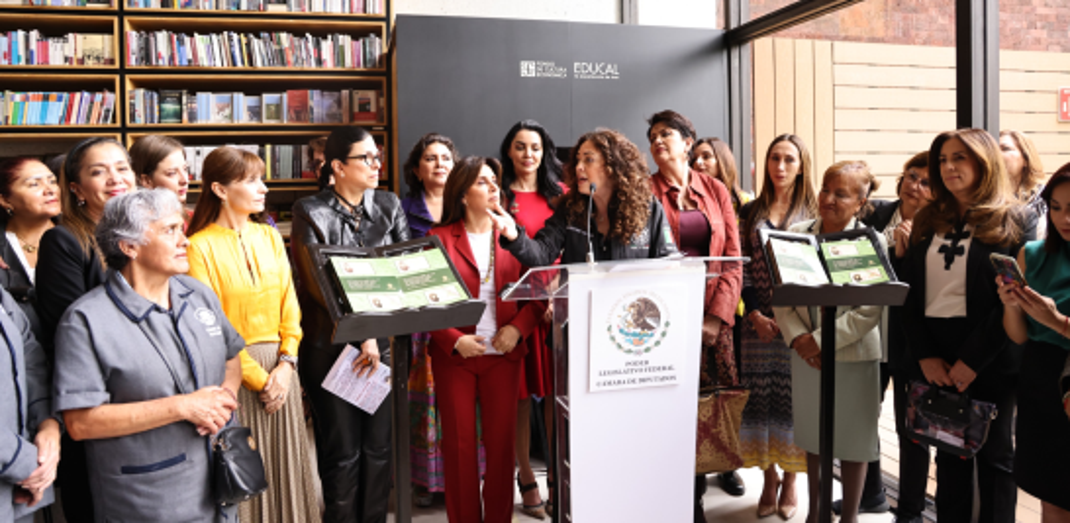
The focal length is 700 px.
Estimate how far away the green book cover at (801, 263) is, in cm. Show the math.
Opposite edges: (771, 272), (825, 272)
Physical size ≈ 15.4 cm
Size in the image = 825 - 771 = 54 px
Distance from the camera = focal length * physical size / size in the image = 700 * 15.4 / 54 = 199.6 cm
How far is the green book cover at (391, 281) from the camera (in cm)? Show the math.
Opposite edges: (329, 256), (469, 297)
Physical size ≈ 34.4 cm
Size in the image = sqrt((469 - 329)^2 + (297 - 256)^2) = 146 px
Distance from the camera = focal length * physical size / size in the image = 700 * 34.4 / 146 = 164.9 cm
